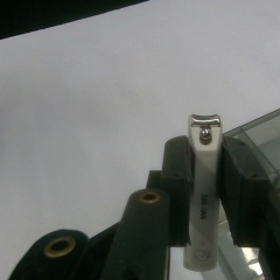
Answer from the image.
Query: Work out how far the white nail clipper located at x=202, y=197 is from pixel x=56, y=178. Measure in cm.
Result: ~19.3 cm
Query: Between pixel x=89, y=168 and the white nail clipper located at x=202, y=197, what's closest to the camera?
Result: The white nail clipper located at x=202, y=197 is nearer the lens.
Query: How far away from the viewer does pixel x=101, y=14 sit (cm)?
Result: 43.4 cm or so.
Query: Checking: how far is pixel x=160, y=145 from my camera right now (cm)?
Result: Its depth is about 24.9 cm.
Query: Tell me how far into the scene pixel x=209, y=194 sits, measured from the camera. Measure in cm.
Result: Its depth is about 8.3 cm.
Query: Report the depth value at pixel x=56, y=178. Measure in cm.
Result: Approximately 25.0 cm.
